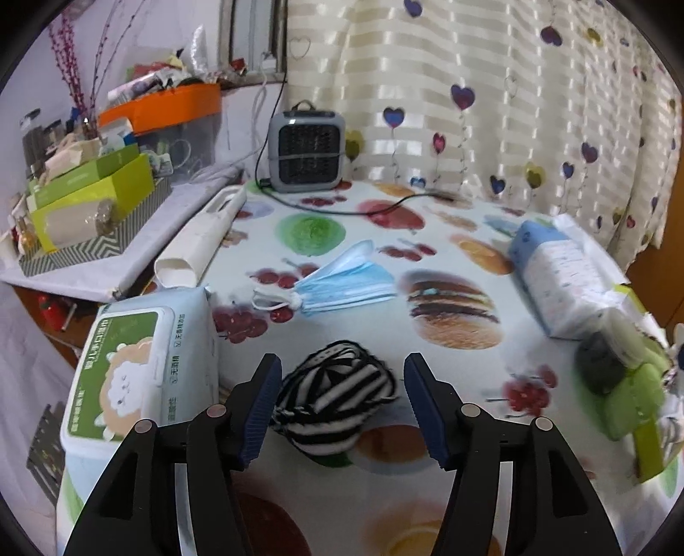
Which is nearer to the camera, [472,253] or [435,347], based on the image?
[435,347]

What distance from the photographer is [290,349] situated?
18.4cm

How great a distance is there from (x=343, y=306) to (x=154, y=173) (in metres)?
0.516

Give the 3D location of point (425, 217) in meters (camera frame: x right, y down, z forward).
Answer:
(0.122, -0.107, 0.359)

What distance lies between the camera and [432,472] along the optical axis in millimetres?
122

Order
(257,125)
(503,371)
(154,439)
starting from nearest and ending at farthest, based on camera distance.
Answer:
(154,439)
(503,371)
(257,125)

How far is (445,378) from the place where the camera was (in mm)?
171

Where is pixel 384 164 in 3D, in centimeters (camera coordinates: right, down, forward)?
(9.2, -26.8, 51.2)

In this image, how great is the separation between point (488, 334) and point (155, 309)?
25.1 cm

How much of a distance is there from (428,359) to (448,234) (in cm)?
20.8

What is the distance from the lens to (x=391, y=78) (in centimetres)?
38.9

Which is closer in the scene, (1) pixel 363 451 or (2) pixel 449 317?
(1) pixel 363 451

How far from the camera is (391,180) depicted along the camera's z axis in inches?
20.97

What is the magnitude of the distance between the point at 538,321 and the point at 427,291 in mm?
130

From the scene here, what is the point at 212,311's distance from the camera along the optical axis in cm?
20.5

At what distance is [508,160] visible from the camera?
49.5 centimetres

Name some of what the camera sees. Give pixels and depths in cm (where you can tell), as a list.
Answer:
- black-and-white striped cloth (336, 395): 12.1 cm
- blue face mask (342, 286): 20.2 cm
- cluttered side shelf (86, 201)
- small grey heater (306, 152): 35.0 cm

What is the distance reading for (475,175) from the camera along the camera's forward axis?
55.3 cm
